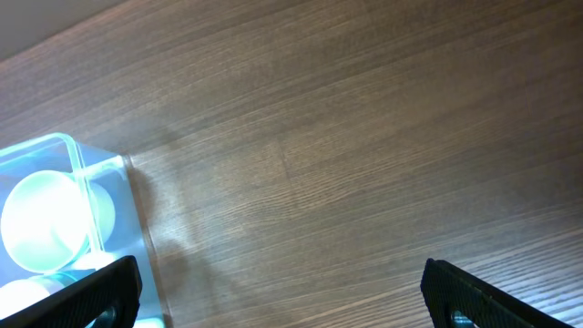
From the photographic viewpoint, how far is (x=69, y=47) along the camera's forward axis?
45.2 cm

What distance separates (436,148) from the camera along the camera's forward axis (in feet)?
1.167

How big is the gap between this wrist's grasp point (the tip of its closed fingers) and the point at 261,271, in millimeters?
297

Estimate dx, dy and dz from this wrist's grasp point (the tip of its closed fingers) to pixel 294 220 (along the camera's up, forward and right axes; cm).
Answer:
(-3.7, 27.7, 0.7)

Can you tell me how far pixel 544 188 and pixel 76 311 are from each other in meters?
0.431

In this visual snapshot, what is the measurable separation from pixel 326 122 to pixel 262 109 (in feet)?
0.284

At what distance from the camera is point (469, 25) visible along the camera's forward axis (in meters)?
0.365

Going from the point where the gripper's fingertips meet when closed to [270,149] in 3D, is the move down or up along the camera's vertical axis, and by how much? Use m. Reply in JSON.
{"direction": "up", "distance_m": 0.052}

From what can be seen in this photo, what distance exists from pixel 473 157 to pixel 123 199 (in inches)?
17.37

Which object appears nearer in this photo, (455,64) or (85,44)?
(455,64)

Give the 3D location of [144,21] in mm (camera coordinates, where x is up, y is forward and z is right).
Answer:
(211, 437, -216)

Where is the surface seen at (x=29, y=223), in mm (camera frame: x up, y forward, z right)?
(-77, 369, -327)

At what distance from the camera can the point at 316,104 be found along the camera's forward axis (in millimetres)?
384

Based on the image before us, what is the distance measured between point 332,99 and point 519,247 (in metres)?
0.276

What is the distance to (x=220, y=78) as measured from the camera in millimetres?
409

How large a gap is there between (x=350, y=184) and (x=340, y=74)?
0.470ft

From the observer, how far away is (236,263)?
378 millimetres

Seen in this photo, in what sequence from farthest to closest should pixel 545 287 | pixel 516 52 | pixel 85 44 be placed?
pixel 85 44 → pixel 516 52 → pixel 545 287

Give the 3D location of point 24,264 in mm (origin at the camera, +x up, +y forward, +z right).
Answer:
(-120, 346, -313)

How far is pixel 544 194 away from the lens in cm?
33.2

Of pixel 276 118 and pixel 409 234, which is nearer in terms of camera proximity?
pixel 409 234

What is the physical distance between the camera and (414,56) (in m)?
0.372

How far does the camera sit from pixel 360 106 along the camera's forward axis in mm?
375

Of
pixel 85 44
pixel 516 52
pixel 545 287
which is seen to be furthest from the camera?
pixel 85 44

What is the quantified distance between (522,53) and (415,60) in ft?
0.403

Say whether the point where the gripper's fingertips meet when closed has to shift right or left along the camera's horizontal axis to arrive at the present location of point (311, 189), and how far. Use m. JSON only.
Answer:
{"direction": "right", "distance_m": 0.028}
